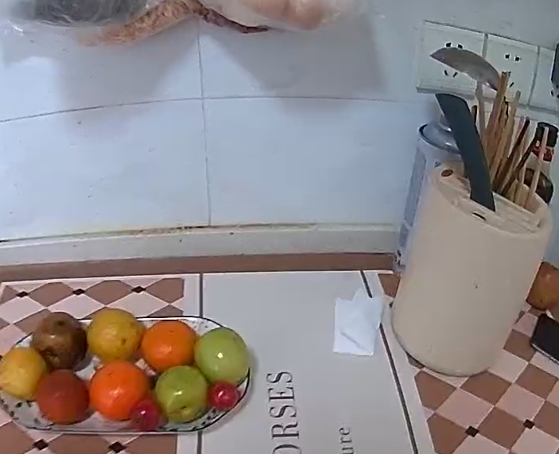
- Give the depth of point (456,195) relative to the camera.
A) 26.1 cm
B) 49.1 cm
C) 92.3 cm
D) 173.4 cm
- B)
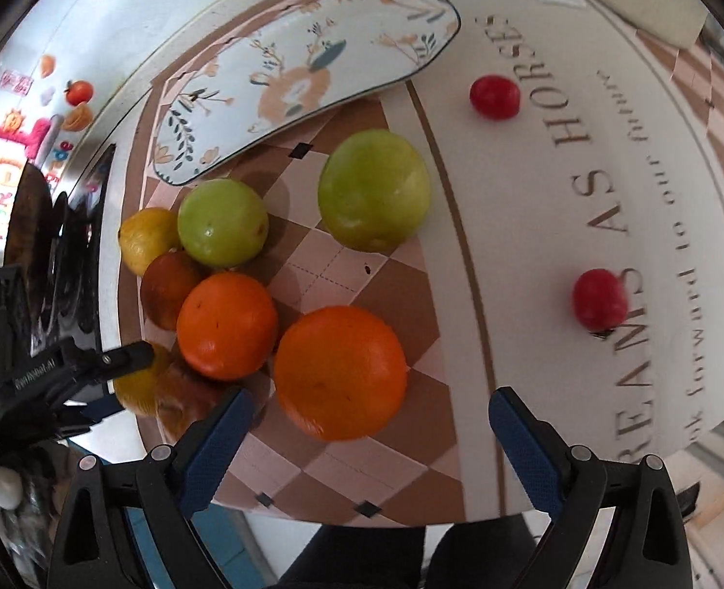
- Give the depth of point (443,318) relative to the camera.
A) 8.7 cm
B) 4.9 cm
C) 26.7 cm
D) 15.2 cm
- D)
